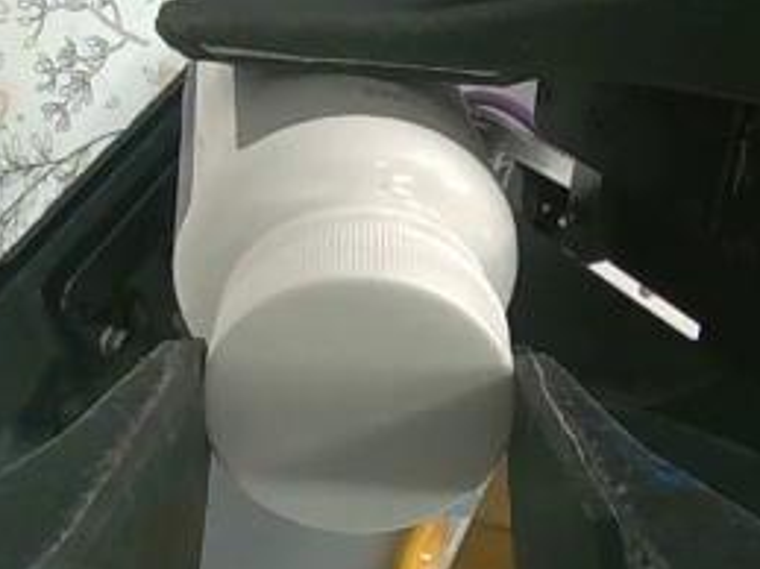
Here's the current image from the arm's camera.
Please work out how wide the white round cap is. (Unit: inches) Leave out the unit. 1.4
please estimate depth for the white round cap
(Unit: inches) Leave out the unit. 5.3
